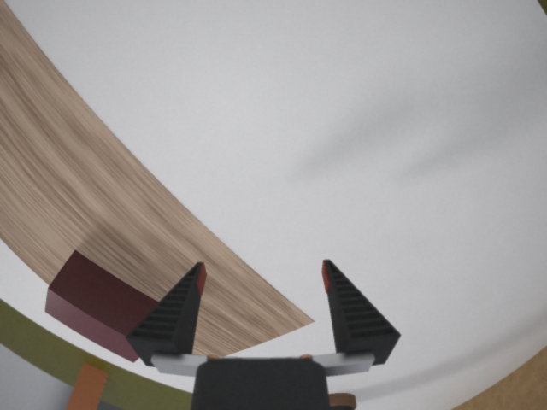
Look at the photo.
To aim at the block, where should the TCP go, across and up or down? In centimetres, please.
Slide 14.1 centimeters to the left and 6.2 centimeters down.
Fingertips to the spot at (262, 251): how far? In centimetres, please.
Estimated at 5.5 centimeters.
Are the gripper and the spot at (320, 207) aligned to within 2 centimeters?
no
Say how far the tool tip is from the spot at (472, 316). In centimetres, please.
About 30.0 centimeters from the spot at (472, 316).
